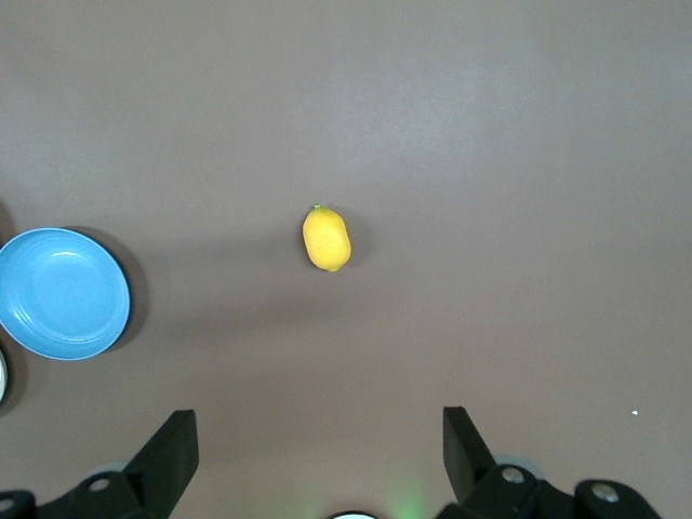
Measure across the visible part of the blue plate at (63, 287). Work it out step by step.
Physical size ~ 19.6 cm
Edge pixels: (64, 229), (64, 359)
Size in the image = 359 - 229 = 130 px
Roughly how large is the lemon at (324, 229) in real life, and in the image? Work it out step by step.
Physical size ~ 9.3 cm
Edge pixels: (317, 204), (335, 270)
Size in the image = sqrt((335 - 317)**2 + (270 - 204)**2) = 68 px
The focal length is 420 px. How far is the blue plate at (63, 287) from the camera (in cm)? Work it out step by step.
Distance = focal length * physical size / size in the image = 420 * 19.6 / 130 = 63.3 cm
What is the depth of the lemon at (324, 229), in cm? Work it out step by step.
Distance = focal length * physical size / size in the image = 420 * 9.3 / 68 = 57.4 cm
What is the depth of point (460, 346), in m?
0.640
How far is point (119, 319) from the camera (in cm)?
61.1
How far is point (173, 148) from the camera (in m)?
0.578
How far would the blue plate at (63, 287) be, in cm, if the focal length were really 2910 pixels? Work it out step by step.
Distance = focal length * physical size / size in the image = 2910 * 19.6 / 130 = 438.7 cm
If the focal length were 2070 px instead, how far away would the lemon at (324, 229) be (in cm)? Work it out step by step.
Distance = focal length * physical size / size in the image = 2070 * 9.3 / 68 = 283.1 cm
